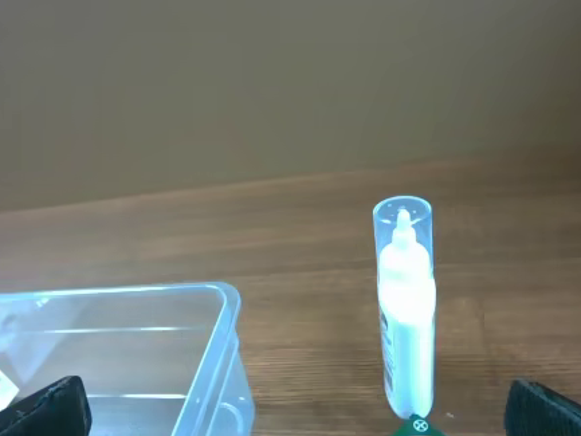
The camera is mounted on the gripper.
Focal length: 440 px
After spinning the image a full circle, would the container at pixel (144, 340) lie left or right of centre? left
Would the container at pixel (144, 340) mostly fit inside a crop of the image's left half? yes
